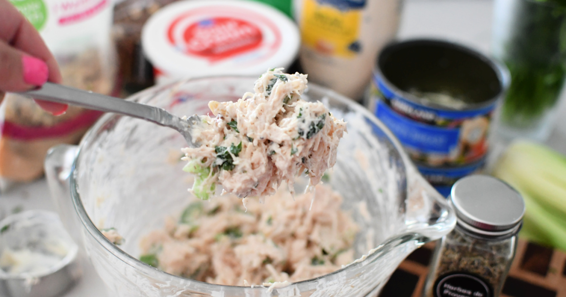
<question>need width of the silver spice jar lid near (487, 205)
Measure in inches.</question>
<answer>1.7 inches.</answer>
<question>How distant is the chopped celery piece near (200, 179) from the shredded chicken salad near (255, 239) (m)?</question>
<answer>0.093 metres.</answer>
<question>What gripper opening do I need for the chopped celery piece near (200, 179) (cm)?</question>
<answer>1.2 centimetres.</answer>
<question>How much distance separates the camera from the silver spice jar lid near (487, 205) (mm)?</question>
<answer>427 millimetres.</answer>
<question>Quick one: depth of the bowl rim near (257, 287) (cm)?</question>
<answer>38.2 centimetres.</answer>
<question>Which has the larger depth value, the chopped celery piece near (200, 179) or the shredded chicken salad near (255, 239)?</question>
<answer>The shredded chicken salad.</answer>
